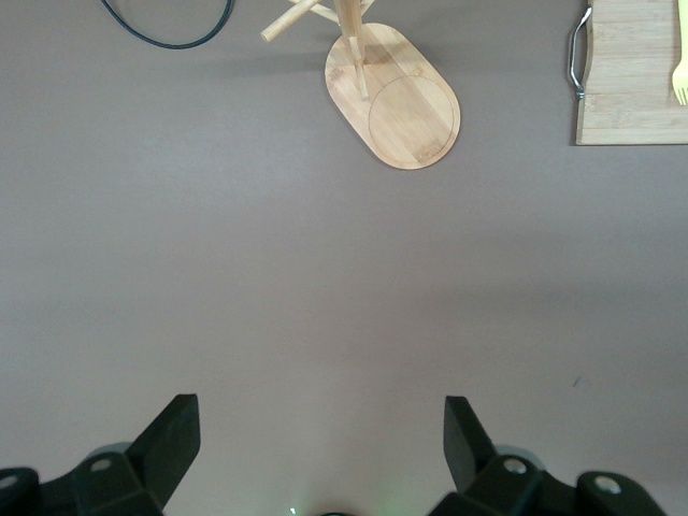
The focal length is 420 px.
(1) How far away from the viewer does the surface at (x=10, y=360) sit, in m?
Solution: 0.704 meters.
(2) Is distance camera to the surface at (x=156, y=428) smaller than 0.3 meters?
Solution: Yes.
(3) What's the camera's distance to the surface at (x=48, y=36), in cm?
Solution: 60.8 centimeters.
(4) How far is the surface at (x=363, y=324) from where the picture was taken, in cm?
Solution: 65.3 centimeters.
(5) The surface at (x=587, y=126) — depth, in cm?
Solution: 56.7 centimeters.
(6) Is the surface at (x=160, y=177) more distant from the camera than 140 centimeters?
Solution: No.
